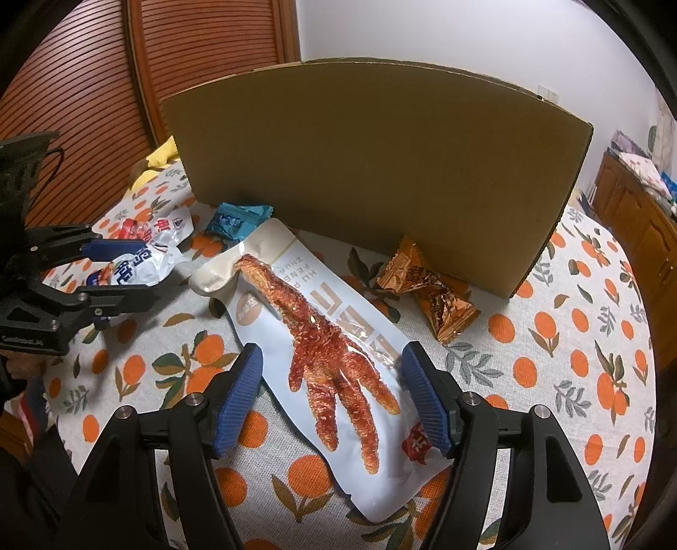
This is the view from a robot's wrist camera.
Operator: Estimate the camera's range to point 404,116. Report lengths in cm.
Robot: 10 cm
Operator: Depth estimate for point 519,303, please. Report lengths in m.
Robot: 0.14 m
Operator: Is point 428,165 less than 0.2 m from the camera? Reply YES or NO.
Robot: YES
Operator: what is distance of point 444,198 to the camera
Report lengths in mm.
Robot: 121 mm
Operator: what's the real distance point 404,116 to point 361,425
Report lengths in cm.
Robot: 14 cm
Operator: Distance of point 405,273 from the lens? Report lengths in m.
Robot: 0.14 m
